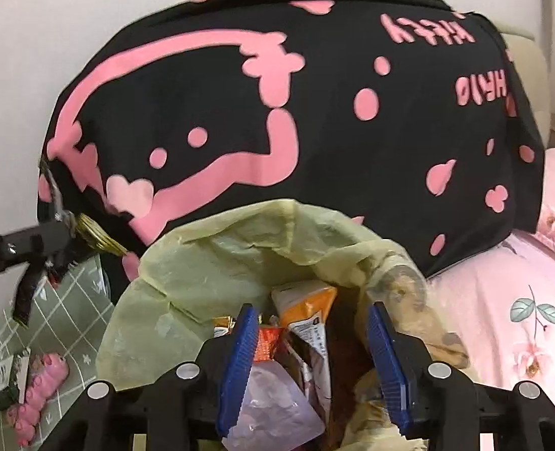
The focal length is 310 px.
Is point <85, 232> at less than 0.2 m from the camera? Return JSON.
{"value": true}
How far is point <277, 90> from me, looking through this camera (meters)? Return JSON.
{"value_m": 0.312}
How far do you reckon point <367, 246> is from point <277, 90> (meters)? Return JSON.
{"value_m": 0.208}
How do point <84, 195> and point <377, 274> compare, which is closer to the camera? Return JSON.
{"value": "point <377, 274>"}
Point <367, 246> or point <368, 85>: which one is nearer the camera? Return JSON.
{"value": "point <367, 246>"}
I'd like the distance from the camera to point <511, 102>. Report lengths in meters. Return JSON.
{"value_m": 0.571}
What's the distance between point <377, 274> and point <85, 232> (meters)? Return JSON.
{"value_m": 0.162}
